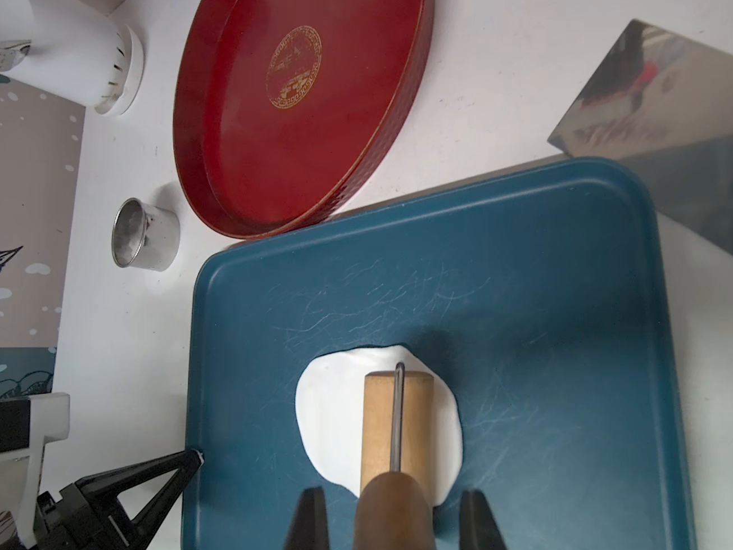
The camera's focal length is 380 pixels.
Is distance camera to the blue tray near x=553, y=314 smaller than 29 cm?
yes
Distance between the dough near x=329, y=418 and the blue tray near x=553, y=314 please
Answer in centimetres.
17 cm
how far away is the wooden roller near x=378, y=424 from the camera in this shot
Answer in centimetres.
19 cm
In this image, is the dough near x=329, y=418 over 11 cm away from the camera?
yes
I'd like the distance from the camera to point x=226, y=249. Answer in centimetres.
37 cm
Find the depth of point x=552, y=541. Answer in centimetres.
17 cm
Looking at this photo, what's the depth of point x=140, y=143? Answer in centimetres.
54 cm
Is point x=319, y=341 less than 10 cm from the camera?
no
